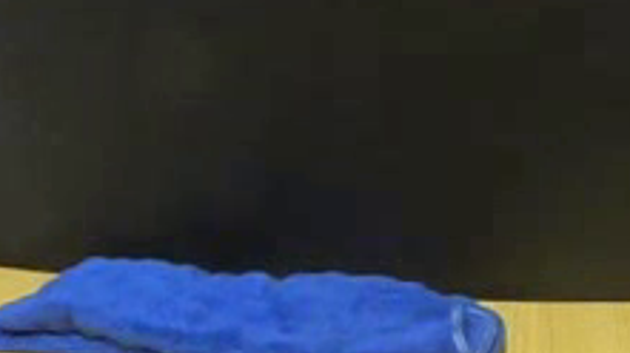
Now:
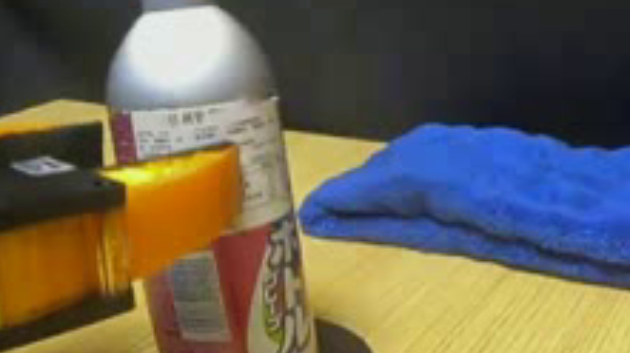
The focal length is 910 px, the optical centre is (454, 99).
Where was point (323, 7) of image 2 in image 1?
[1, 157]
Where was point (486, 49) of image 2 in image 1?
[131, 191]
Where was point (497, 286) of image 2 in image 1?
out of view
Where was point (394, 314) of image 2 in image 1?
out of view
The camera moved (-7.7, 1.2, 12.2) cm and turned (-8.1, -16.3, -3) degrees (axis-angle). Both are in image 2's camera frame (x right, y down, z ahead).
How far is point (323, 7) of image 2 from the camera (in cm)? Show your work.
In image 1: (1, 157)
Lens distortion: too large to triangulate
Depth by eye: about 69.0 cm
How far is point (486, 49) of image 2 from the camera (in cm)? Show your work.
In image 1: (131, 191)
Lens distortion: too large to triangulate
Depth by eye: about 63.8 cm
